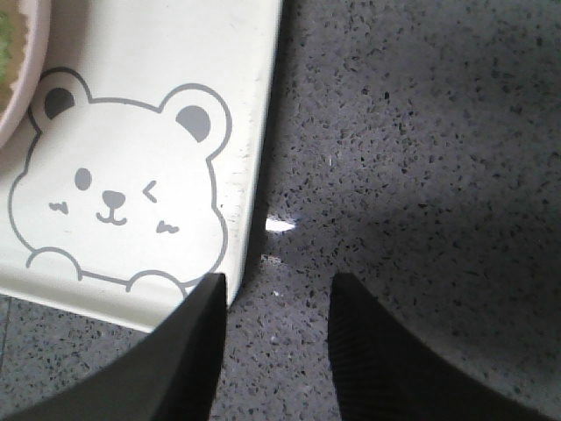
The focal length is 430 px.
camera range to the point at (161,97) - 7.8 in
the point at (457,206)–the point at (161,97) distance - 5.3 in
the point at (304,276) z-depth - 7.5 in
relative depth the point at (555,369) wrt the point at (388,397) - 3.8 in
